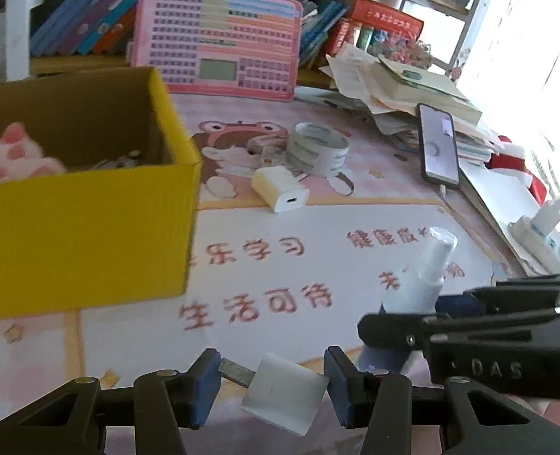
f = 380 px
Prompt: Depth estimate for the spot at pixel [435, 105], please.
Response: The camera is 25.4 inches from the spot at pixel [435, 105].

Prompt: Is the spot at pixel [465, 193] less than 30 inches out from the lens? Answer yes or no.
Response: yes

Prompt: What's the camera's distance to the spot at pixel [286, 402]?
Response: Estimated at 4.9 inches.

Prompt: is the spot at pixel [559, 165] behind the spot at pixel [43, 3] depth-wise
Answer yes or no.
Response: yes

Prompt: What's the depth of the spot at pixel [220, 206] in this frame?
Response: Somewhere near 15.4 inches.

